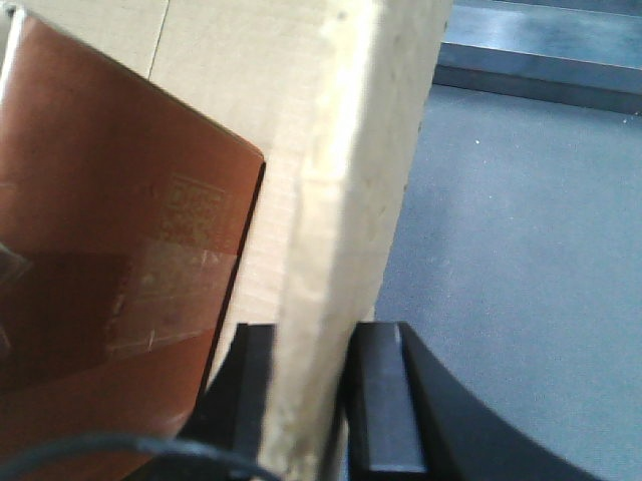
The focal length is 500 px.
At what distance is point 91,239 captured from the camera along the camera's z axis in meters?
0.15

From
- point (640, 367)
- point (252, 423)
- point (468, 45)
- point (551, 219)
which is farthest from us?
point (468, 45)

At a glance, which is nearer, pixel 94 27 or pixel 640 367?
pixel 94 27

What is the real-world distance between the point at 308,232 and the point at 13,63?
9.6 cm

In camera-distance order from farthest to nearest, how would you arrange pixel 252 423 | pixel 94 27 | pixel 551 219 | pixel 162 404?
pixel 551 219 > pixel 94 27 > pixel 162 404 > pixel 252 423

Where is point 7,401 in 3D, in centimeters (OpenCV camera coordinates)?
(-8.6, 4.9, 13.7)

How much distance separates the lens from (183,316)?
219mm

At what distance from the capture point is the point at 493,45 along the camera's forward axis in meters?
0.86

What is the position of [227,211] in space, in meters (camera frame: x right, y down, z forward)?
(-0.044, -0.006, 0.235)

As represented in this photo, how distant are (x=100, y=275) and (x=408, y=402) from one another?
0.376ft

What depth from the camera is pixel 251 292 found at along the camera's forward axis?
26.4cm

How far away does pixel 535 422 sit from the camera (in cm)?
50.5

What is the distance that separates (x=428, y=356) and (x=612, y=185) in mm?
734

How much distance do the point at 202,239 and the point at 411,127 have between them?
11.0 cm

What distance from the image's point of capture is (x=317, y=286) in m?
0.08

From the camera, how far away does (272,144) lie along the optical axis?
27.3 cm

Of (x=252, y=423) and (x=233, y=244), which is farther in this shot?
(x=233, y=244)

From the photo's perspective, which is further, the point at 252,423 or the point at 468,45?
the point at 468,45

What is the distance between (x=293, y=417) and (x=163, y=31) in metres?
0.27

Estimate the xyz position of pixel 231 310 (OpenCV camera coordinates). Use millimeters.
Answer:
(-48, 46, 264)

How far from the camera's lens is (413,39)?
0.12m

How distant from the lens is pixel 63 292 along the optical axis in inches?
5.81

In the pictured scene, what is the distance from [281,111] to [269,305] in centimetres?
10.6
